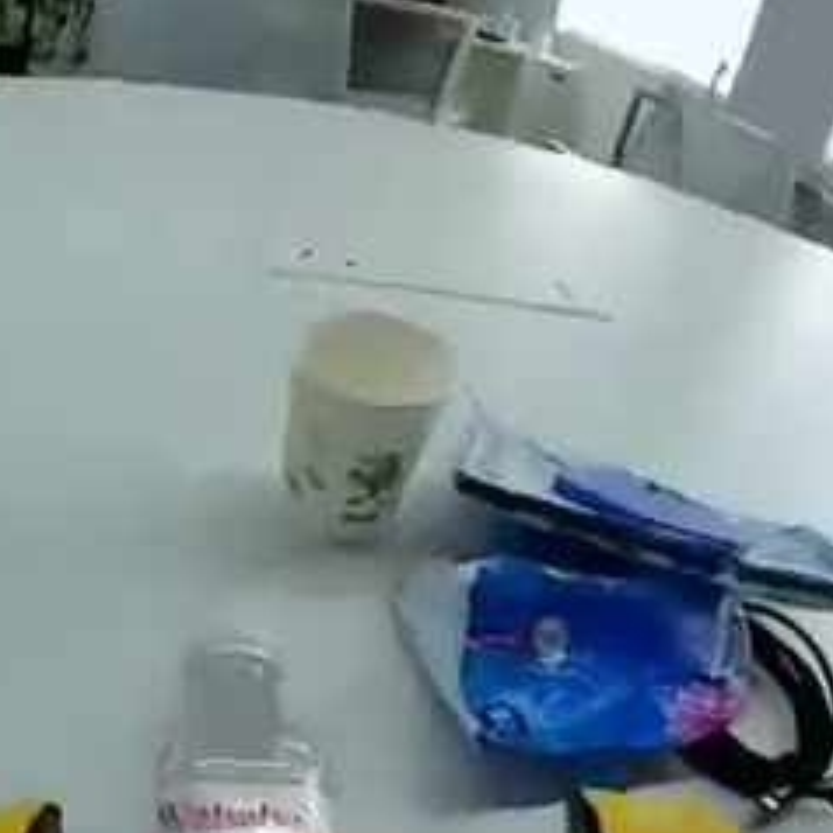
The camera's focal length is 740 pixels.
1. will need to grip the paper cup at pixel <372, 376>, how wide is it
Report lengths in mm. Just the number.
54
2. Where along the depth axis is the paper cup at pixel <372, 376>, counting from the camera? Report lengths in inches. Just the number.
11.1
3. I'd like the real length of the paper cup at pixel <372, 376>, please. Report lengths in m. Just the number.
0.096
